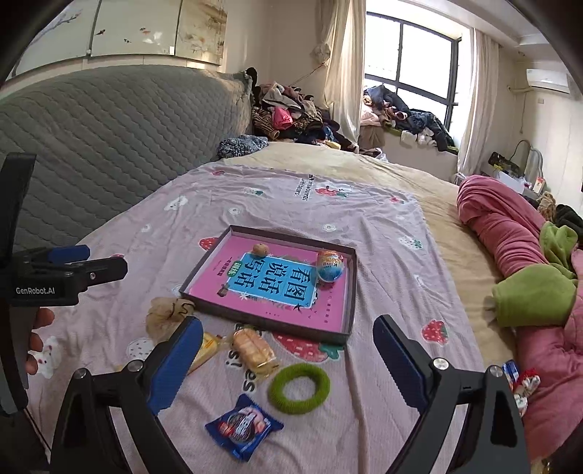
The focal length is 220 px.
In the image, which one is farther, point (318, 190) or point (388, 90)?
point (388, 90)

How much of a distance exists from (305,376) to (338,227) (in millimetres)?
409

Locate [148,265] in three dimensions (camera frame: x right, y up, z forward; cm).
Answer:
(-31.9, -2.3, 43.2)

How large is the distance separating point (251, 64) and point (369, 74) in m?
1.776

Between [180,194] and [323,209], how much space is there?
490 mm

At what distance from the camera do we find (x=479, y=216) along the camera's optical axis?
613mm

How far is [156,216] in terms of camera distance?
0.584 metres

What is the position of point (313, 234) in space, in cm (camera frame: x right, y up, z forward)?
(6.1, 5.0, 55.7)

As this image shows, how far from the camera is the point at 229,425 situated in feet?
0.650

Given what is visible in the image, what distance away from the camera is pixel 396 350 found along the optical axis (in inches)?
3.27

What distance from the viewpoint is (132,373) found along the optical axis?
0.198 ft

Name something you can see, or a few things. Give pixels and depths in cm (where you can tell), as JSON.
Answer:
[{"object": "colourful foil-wrapped egg", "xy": [329, 265], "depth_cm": 41.4}, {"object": "shallow dark cardboard tray", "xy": [347, 291], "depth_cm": 41.9}, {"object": "fuzzy green ring", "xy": [299, 383]}, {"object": "blue foil biscuit packet", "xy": [243, 427], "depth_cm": 19.8}, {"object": "small brown walnut", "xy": [261, 249], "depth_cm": 47.6}]

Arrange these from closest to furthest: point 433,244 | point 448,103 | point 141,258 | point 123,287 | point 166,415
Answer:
point 166,415, point 123,287, point 141,258, point 433,244, point 448,103

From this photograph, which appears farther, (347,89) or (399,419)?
(347,89)

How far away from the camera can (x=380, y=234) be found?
0.580 meters

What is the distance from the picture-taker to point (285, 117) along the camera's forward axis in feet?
5.075

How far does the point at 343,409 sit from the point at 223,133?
145.4 cm

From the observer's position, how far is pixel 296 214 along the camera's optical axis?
2.056ft
